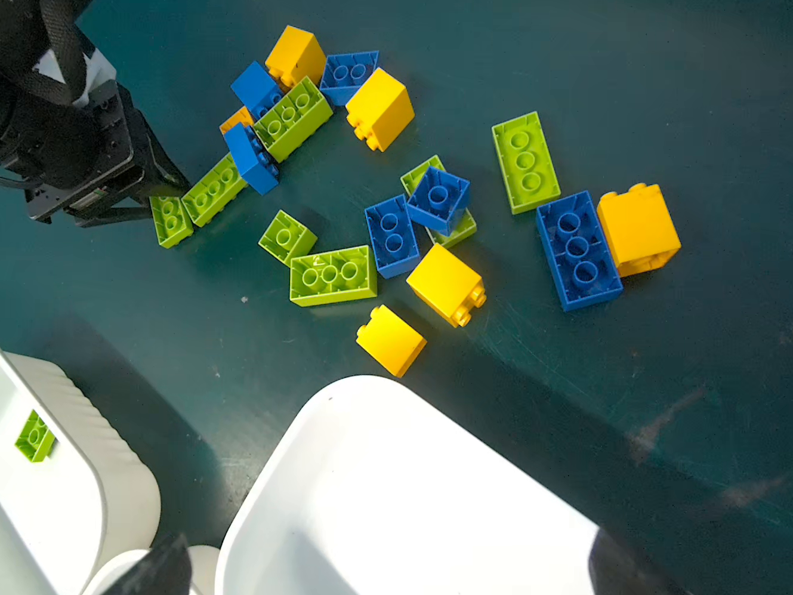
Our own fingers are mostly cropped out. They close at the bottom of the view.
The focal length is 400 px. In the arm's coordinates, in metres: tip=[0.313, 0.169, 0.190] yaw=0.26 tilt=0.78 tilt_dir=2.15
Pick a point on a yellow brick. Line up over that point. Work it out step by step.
Yellow brick: at (392, 342)
Going straight down, the gripper lands at: (459, 482)
Gap right in the image ~ -0.039 m
Gap up in the image ~ 0.086 m
Image right, in the arm's axes = (cos(yaw), sin(yaw)) = (cos(0.26), sin(0.26)) = (0.966, 0.257)
Image up, in the arm's axes = (-sin(yaw), cos(yaw)) = (-0.257, 0.966)
Move = gap right * image right + gap up * image up = -0.039 * (0.966, 0.257) + 0.086 * (-0.257, 0.966) = (-0.060, 0.073) m
Target = tip + move = (0.313, 0.169) + (-0.060, 0.073) = (0.253, 0.242) m
Distance to move = sqrt((-0.060)**2 + 0.073**2) = 0.094 m
Lined up before moving (within 0.02 m)? 0.094 >= 0.02, so no
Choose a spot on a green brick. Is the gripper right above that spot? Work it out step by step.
Green brick: at (519, 138)
Going straight down, the gripper lands at: (459, 482)
Gap right in the image ~ 0.056 m
Gap up in the image ~ 0.218 m
Image right, in the arm's axes = (cos(yaw), sin(yaw)) = (cos(0.26), sin(0.26)) = (0.966, 0.257)
Image up, in the arm's axes = (-sin(yaw), cos(yaw)) = (-0.257, 0.966)
Move = gap right * image right + gap up * image up = 0.056 * (0.966, 0.257) + 0.218 * (-0.257, 0.966) = (-0.002, 0.225) m
Target = tip + move = (0.313, 0.169) + (-0.002, 0.225) = (0.311, 0.394) m
Distance to move = sqrt((-0.002)**2 + 0.225**2) = 0.225 m
Lined up (within 0.02 m)? 0.225 >= 0.02, so no
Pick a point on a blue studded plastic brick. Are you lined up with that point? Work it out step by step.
Blue studded plastic brick: at (587, 280)
Going straight down, the gripper lands at: (459, 482)
Gap right in the image ~ 0.087 m
Gap up in the image ~ 0.114 m
Image right, in the arm's axes = (cos(yaw), sin(yaw)) = (cos(0.26), sin(0.26)) = (0.966, 0.257)
Image up, in the arm's axes = (-sin(yaw), cos(yaw)) = (-0.257, 0.966)
Move = gap right * image right + gap up * image up = 0.087 * (0.966, 0.257) + 0.114 * (-0.257, 0.966) = (0.055, 0.132) m
Target = tip + move = (0.313, 0.169) + (0.055, 0.132) = (0.368, 0.301) m
Distance to move = sqrt(0.055**2 + 0.132**2) = 0.143 m
Lined up (within 0.02 m)? 0.143 >= 0.02, so no
